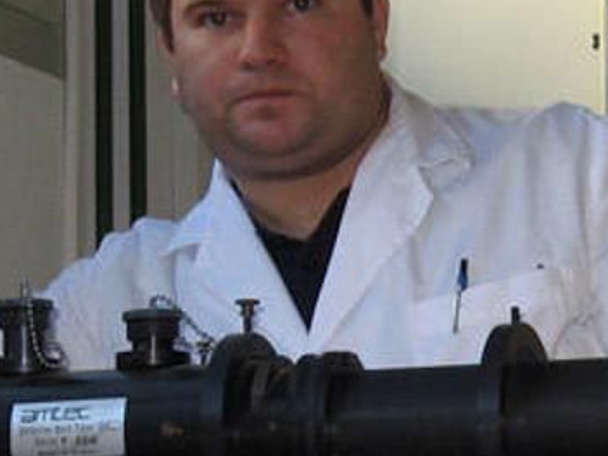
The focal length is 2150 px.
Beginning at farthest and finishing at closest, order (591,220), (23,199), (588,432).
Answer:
(23,199) → (591,220) → (588,432)

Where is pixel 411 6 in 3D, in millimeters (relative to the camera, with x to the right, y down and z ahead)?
(152, -313, 3038)

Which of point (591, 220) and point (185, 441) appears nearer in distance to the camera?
point (185, 441)

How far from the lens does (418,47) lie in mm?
3023

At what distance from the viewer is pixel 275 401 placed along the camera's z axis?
3.47 feet

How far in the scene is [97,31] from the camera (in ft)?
8.03

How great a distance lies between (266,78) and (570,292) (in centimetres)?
28

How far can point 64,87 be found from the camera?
7.81 feet

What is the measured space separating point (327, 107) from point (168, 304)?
49 cm

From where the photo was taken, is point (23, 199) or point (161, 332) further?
point (23, 199)

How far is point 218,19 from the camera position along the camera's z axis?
169 cm

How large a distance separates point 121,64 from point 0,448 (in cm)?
141

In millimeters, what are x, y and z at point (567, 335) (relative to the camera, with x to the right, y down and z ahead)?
(200, 82, 1630)

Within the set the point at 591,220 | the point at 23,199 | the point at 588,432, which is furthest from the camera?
the point at 23,199

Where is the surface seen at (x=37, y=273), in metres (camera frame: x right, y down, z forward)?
(-0.29, 0.05, 2.31)

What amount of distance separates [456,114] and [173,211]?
806mm

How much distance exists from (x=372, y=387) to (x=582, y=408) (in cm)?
11

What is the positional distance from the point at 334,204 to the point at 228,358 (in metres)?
0.69

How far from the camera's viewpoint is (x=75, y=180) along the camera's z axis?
7.80 feet

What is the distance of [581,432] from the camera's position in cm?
100

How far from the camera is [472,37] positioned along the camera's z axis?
9.83ft

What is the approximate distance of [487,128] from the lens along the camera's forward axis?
70.8 inches

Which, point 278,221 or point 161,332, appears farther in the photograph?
point 278,221
